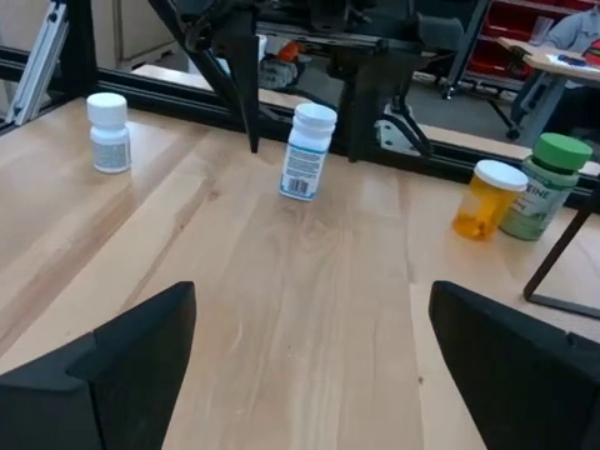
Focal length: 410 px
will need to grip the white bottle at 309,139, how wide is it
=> A grasp on the white bottle at 309,139 requires a jaw opening of about 35 millimeters.
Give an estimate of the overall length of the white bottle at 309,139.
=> Lengthwise, the white bottle at 309,139 comes in at around 88 millimeters.
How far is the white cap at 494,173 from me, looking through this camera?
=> From where the picture was taken, the white cap at 494,173 is about 361 millimeters away.
